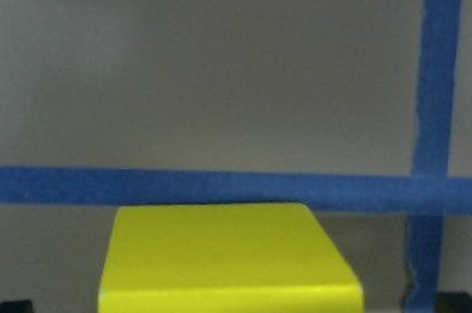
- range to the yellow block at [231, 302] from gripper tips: 1.8 inches
